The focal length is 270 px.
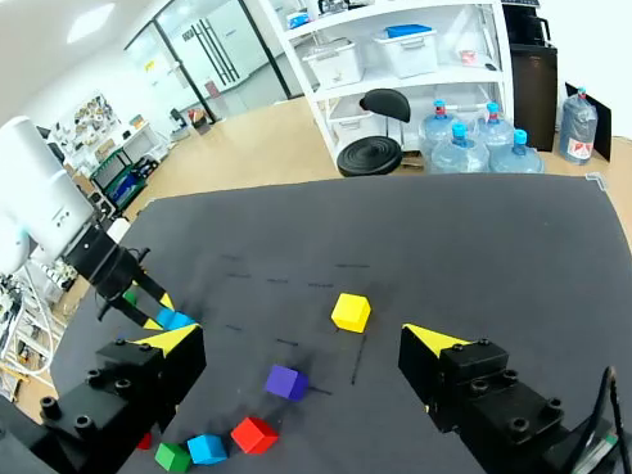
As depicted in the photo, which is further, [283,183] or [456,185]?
[283,183]

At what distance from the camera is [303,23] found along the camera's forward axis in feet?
4.111

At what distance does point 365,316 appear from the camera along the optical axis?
28.3 cm

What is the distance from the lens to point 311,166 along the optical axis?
6.935 ft

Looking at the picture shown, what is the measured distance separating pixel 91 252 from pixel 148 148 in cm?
473.0

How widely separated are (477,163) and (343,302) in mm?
931

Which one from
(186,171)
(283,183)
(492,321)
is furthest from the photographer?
(186,171)

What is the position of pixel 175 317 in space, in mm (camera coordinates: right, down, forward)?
(-216, 126, 366)

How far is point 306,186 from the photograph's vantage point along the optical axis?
509 mm

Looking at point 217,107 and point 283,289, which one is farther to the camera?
point 217,107

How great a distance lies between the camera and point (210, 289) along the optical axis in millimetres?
420

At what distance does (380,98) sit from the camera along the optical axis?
1100 millimetres

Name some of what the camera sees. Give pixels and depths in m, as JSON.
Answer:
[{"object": "table", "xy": [301, 339], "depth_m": 0.303}]

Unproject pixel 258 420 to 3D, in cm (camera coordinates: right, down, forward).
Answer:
(-6.0, 19.5, 23.5)

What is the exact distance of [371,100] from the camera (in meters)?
1.146

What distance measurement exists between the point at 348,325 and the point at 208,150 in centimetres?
375.3

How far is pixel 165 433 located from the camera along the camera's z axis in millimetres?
259

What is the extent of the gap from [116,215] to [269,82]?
9.641ft
